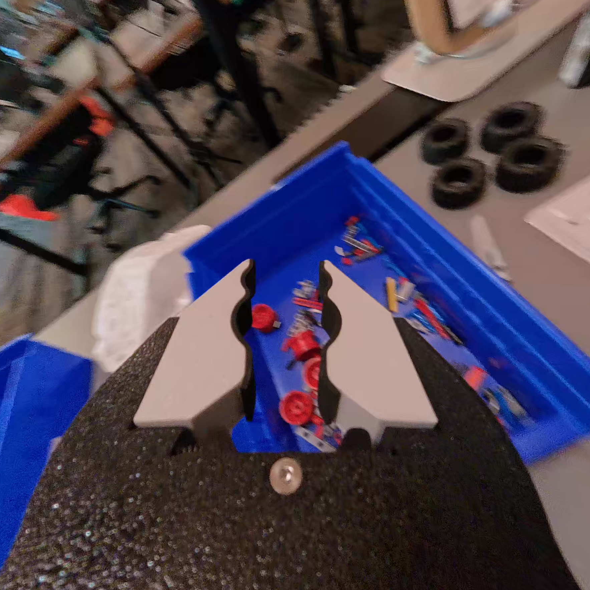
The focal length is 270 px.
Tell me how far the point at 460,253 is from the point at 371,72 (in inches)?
78.37

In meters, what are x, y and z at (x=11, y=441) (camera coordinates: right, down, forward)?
(-0.312, 0.160, 0.288)

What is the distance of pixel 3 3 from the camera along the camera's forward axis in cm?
314.1

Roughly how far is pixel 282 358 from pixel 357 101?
1.454 feet

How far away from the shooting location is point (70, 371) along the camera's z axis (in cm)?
38.5

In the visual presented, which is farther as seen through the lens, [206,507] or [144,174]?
[144,174]

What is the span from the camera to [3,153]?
1.060 meters

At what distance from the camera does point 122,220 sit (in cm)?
200.5

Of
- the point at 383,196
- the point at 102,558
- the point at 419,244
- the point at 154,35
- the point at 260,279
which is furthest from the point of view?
the point at 154,35

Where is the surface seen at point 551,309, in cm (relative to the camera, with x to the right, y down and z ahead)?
(22.2, 1.2, 24.0)

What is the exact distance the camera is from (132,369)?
0.245 ft

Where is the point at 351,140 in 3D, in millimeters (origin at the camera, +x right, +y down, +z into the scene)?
(87, -244, 420)

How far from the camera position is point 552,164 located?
0.869 ft

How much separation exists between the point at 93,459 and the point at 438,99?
1.686 ft

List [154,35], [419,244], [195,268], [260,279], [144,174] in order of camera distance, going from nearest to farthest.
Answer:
1. [419,244]
2. [195,268]
3. [260,279]
4. [154,35]
5. [144,174]

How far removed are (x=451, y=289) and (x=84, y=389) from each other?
1.629ft

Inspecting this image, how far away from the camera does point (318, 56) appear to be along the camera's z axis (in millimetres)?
1935

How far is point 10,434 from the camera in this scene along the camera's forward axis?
0.950ft

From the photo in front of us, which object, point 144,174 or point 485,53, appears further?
point 144,174

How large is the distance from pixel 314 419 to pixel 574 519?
189 mm

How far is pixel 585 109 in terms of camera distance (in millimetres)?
301

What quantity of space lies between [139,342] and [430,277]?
0.355 m

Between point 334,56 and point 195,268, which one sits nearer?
point 195,268
